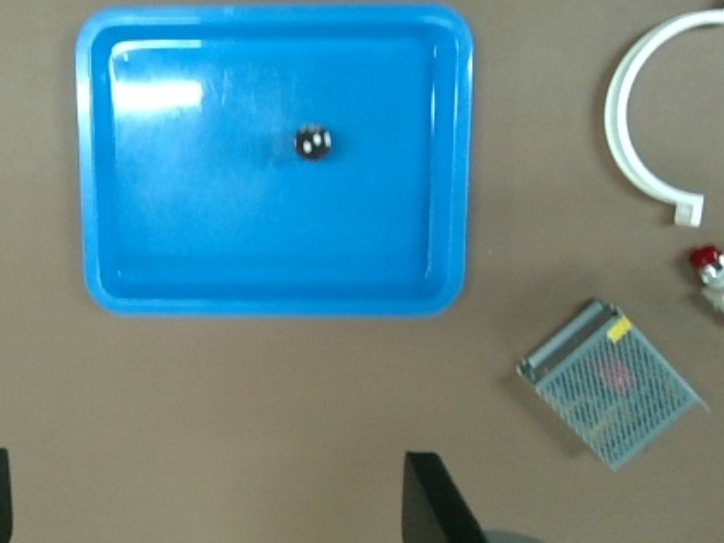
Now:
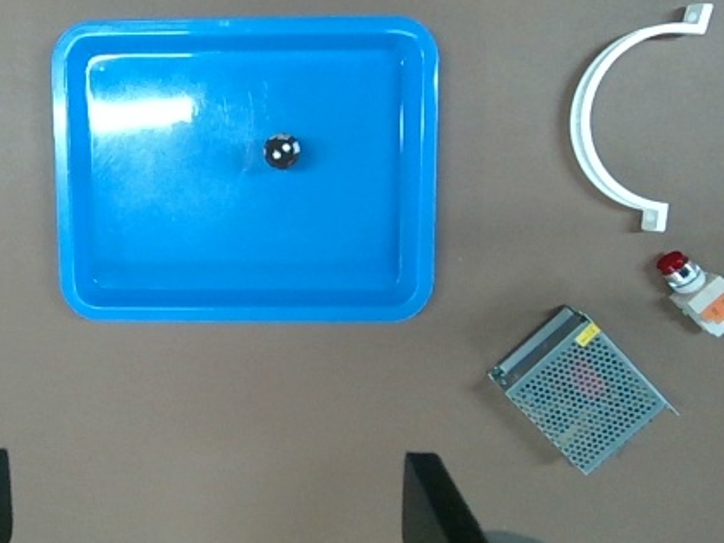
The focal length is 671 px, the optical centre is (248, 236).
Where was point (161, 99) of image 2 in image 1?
[186, 87]
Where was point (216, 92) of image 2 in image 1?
[243, 81]
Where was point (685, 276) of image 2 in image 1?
[718, 270]
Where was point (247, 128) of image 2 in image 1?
[275, 118]
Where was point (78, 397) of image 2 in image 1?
[101, 390]
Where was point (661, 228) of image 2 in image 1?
[695, 222]
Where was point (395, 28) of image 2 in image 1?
[430, 16]
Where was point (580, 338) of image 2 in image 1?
[611, 332]
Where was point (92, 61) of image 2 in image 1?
[116, 49]
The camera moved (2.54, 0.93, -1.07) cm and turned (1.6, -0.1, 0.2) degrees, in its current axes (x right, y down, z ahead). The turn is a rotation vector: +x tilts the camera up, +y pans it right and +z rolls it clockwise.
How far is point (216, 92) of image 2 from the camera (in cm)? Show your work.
In image 1: (243, 81)
Lens distortion: small
Without the rotation = (243, 81) rotated by (-1.6, 0.1, -0.2) degrees = (244, 101)
Disparity in x = 244 - 216 = 28 px
Pixels from centre = 244 - 248 = -4 px
Depth = (focal length × move right - pixels from centre × move ahead) / disparity = (671 × 2.54 - (-4) × (-1.07)) / 28 = (1704.34 - 4.28) / 28 = 1700.06 / 28 = 60.7 cm
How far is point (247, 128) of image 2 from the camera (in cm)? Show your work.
In image 1: (275, 118)
Lens distortion: small
Without the rotation = (275, 118) rotated by (-1.6, 0.1, -0.2) degrees = (276, 137)
Disparity in x = 276 - 247 = 29 px
Pixels from centre = 276 - 248 = 28 px
Depth = (focal length × move right - pixels from centre × move ahead) / disparity = (671 × 2.54 - 28 × (-1.07)) / 29 = (1704.34 - (-29.96)) / 29 = 1734.3 / 29 = 59.8 cm
